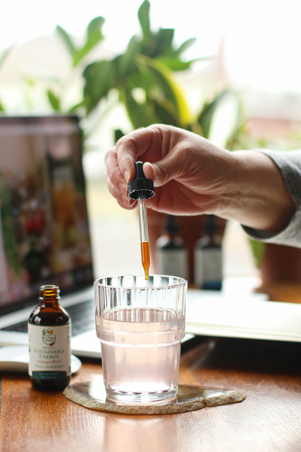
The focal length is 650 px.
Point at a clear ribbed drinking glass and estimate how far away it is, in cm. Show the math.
Position in the image: (140, 335)
Edge pixels: (139, 275), (141, 403)
Apparent size = √((141 − 139)² + (403 − 275)²) = 128 px
Actual size ≈ 10.5 cm
Distance = focal length × actual size / apparent size = 650 × 10.5 / 128 = 53.3 cm
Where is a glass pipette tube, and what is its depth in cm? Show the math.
Position in the image: (143, 232)
Edge pixels: (141, 190), (147, 280)
Apparent size = √((147 − 141)² + (280 − 190)²) = 90 px
Actual size ≈ 8.1 cm
Distance = focal length × actual size / apparent size = 650 × 8.1 / 90 = 58.5 cm
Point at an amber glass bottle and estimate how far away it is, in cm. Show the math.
Position in the image: (49, 342)
Edge pixels: (48, 285), (50, 390)
Apparent size = √((50 − 48)² + (390 − 285)²) = 105 px
Actual size ≈ 9.1 cm
Distance = focal length × actual size / apparent size = 650 × 9.1 / 105 = 56.3 cm
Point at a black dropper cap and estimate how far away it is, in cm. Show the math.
Position in the image: (140, 183)
Edge pixels: (137, 162), (146, 199)
Apparent size = √((146 − 137)² + (199 − 162)²) = 38 px
Actual size ≈ 3.3 cm
Distance = focal length × actual size / apparent size = 650 × 3.3 / 38 = 56.4 cm
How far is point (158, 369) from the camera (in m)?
0.535
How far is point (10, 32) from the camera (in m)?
1.114
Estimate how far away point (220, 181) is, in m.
0.708
